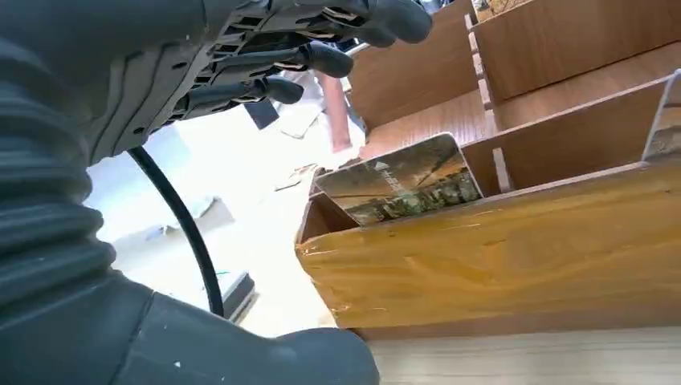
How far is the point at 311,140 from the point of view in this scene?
0.753 metres

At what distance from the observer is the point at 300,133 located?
29.87 inches

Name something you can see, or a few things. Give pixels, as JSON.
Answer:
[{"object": "card", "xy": [402, 180]}]

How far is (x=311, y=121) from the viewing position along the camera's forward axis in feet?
2.536
